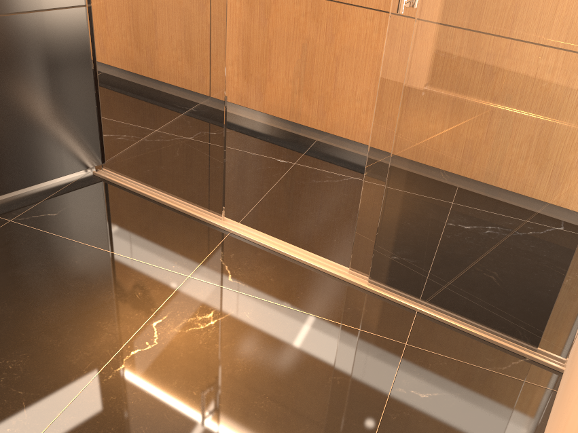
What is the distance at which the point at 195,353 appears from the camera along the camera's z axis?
2.31m

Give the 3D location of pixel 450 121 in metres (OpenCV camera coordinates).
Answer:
(0.59, -0.35, 2.21)

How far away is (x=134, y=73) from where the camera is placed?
303 centimetres

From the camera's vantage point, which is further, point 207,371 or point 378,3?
point 378,3

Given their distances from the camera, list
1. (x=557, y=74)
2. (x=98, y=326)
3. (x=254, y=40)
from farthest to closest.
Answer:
(x=254, y=40) → (x=98, y=326) → (x=557, y=74)

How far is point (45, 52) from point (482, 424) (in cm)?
257

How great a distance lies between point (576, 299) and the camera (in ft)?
7.29

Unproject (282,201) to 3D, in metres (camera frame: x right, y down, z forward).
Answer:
(-0.04, -0.08, 3.37)

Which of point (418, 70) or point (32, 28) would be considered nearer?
point (418, 70)

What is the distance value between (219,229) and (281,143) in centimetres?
116

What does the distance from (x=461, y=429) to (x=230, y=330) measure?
950 millimetres

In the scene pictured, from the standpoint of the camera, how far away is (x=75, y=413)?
2025 millimetres

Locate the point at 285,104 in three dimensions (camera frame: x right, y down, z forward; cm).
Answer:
(-2, -76, 409)

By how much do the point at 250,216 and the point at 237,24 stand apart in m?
1.54

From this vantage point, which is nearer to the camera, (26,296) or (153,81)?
(26,296)

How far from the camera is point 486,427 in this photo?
2101 millimetres

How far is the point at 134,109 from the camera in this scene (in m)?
3.13

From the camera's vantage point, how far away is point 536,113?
2035mm

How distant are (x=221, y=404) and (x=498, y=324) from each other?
116 cm

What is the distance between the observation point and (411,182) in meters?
2.40

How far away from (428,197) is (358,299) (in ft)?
1.91

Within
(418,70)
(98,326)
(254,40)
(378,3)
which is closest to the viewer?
(418,70)

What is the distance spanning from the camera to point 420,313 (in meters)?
2.61
